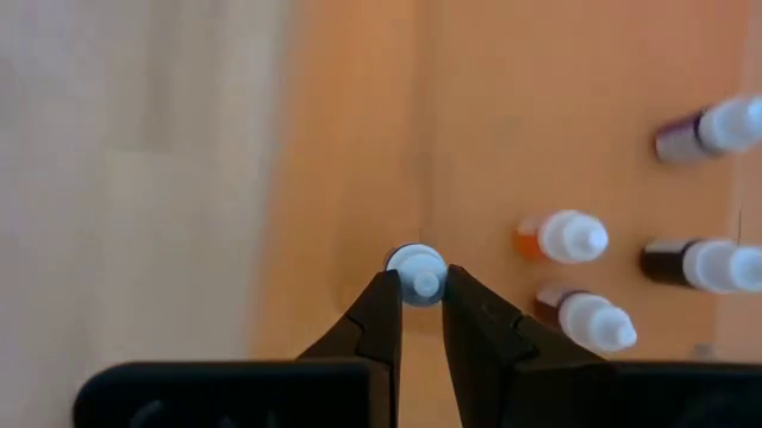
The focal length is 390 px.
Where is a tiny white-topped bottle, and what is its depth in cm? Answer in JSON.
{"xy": [720, 130], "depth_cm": 13.4}
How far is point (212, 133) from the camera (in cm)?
15.5
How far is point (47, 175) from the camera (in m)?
0.15
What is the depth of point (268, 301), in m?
0.15
